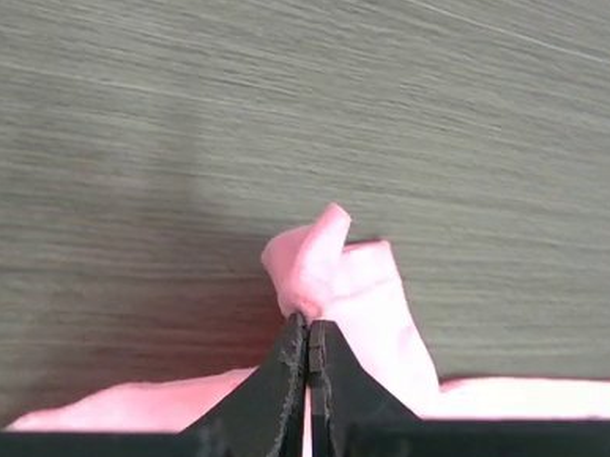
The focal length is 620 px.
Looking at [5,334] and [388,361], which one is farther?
[388,361]

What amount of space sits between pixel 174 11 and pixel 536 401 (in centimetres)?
26.5

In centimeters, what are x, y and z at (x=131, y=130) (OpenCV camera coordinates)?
(-6.7, -3.8, 24.4)

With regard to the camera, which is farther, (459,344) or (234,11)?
(459,344)

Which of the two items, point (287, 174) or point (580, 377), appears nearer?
point (287, 174)

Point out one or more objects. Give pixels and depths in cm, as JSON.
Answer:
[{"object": "salmon-pink t-shirt", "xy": [349, 290], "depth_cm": 26.5}]

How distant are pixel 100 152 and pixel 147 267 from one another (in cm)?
4.7

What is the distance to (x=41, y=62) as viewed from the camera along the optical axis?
231 millimetres

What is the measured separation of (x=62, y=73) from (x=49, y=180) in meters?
0.040

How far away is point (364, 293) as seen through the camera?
0.887 feet

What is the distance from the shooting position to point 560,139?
1.117ft

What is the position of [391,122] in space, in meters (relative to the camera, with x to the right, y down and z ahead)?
(0.041, -0.050, 0.294)

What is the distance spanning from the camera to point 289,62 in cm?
27.2

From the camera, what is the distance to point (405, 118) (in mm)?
297

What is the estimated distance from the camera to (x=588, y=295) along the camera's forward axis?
349 millimetres

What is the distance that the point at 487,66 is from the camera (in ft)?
1.047

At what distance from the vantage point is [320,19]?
27.9cm

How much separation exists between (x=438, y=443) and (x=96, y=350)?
224 mm
